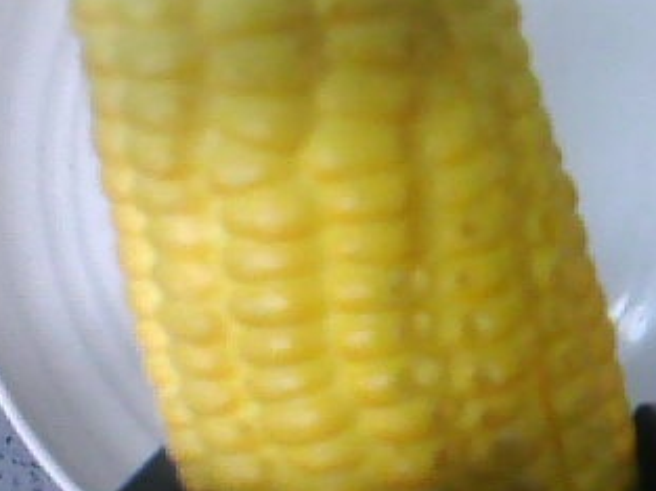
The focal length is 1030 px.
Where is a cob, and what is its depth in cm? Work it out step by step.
Location: (367, 301)
Edges: (135, 314), (577, 217)
Size in pixels = sqrt((577 - 135)**2 + (314 - 217)**2) = 453 px
Real size ~ 4.2 cm
Depth = focal length * real size / size in pixels = 1030 * 4.2 / 453 = 9.5 cm
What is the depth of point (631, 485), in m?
0.10
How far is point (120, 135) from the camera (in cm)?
8.7
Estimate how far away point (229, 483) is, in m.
0.09
